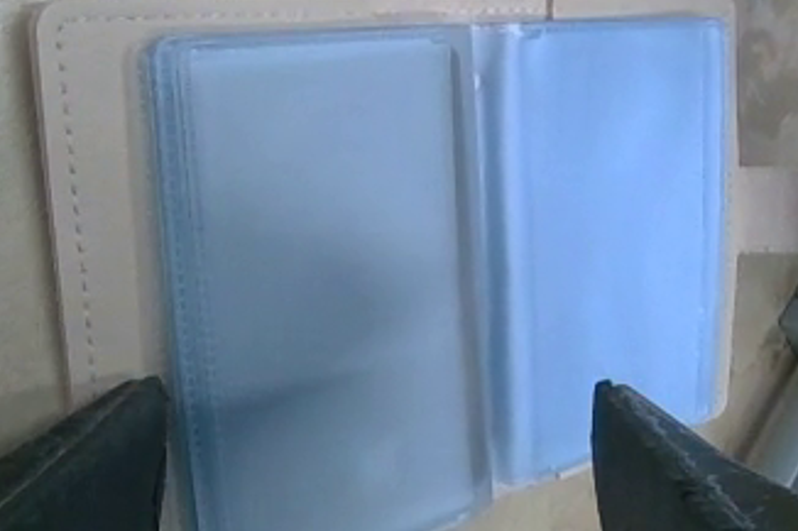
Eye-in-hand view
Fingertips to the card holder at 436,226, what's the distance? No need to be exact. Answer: Approximately 0.04 m.
